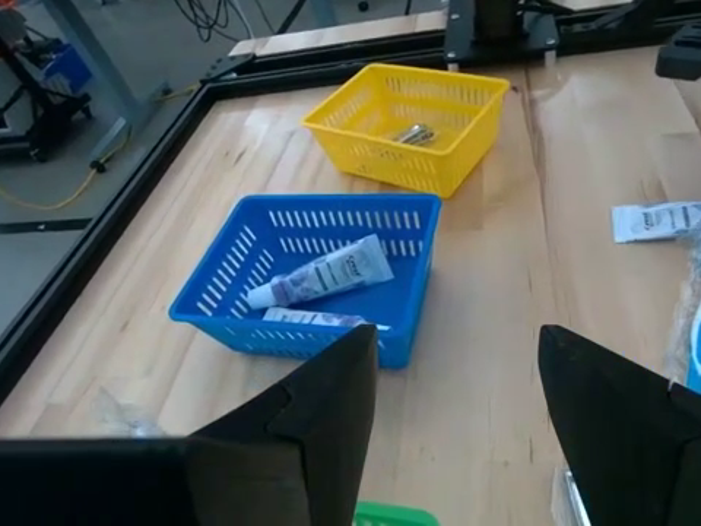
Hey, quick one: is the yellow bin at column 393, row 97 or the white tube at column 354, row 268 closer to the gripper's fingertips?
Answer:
The white tube
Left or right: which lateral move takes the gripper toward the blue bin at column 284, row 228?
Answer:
Left
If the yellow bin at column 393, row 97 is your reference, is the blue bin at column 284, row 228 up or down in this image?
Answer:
Down
